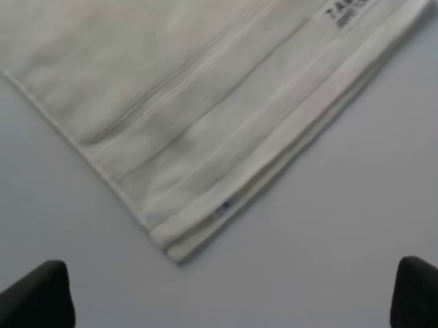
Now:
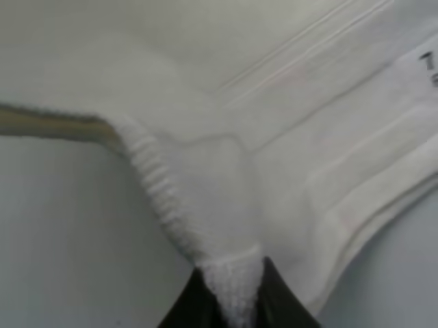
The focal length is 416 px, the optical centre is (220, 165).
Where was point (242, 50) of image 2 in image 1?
[117, 88]
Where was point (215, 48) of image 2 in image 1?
[98, 88]
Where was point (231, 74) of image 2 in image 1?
[111, 104]
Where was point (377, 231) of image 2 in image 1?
[223, 203]
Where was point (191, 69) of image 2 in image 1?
[82, 103]
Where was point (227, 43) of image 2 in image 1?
[106, 84]
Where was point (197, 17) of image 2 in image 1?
[84, 69]
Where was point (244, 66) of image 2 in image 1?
[119, 98]
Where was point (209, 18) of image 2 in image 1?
[92, 69]
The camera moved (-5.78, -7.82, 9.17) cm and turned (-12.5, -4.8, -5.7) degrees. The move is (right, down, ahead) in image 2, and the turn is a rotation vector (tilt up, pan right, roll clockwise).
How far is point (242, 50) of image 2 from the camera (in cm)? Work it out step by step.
Match in image 1: (117, 88)
Lens distortion: small
Without the rotation = (117, 88) rotated by (12.5, 4.8, 5.7) degrees = (161, -18)
Disparity in x = 161 - 242 = -81 px
Pixels from centre = 161 - 220 = -59 px
Depth = (focal length * move right - pixels from centre * move ahead) / disparity = (416 * (-5.78) - (-59) * 9.17) / (-81) = (-2404.48 - (-541.03)) / (-81) = -1863.45 / (-81) = 23.0 cm
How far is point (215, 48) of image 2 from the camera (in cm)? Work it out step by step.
Match in image 1: (98, 88)
Lens distortion: small
Without the rotation = (98, 88) rotated by (12.5, 4.8, 5.7) degrees = (141, -20)
Disparity in x = 141 - 215 = -74 px
Pixels from centre = 141 - 220 = -79 px
Depth = (focal length * move right - pixels from centre * move ahead) / disparity = (416 * (-5.78) - (-79) * 9.17) / (-74) = (-2404.48 - (-724.43)) / (-74) = -1680.05 / (-74) = 22.7 cm
